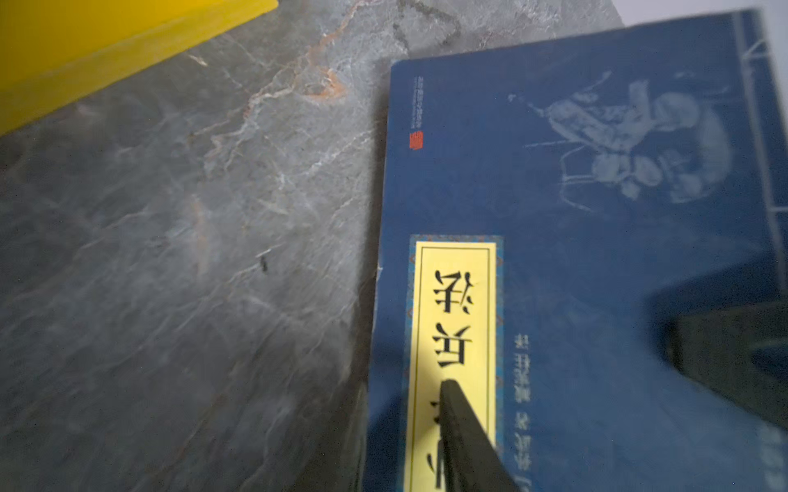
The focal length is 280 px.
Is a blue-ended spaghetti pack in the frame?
no
Point to a yellow label, then give the depth in centimeters.
(452, 306), 10 centimetres
